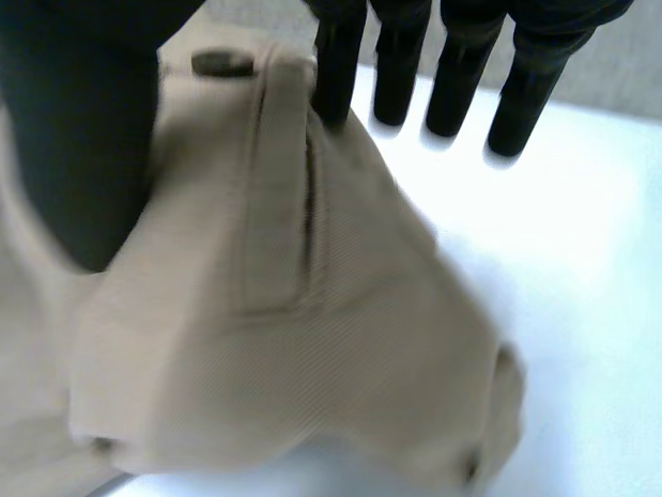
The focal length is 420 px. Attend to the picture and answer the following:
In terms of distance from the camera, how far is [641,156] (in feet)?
1.352

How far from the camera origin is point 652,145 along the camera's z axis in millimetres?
443

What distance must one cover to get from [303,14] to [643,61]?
467 millimetres

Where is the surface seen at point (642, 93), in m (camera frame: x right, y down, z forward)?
(0.385, -0.192, 0.520)

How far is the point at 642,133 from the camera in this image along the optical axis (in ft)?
1.571

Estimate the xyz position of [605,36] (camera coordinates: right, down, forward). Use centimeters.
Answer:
(33.1, -25.5, 50.6)

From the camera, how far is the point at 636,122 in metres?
0.510

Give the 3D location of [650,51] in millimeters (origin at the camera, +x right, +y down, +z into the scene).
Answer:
(377, -232, 496)

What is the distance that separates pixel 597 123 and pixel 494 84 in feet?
0.487

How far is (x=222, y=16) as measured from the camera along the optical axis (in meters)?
0.715

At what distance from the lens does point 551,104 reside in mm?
538

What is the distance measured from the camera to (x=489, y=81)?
586 mm

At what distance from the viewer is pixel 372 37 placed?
0.627m

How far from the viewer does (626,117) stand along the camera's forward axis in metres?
0.541
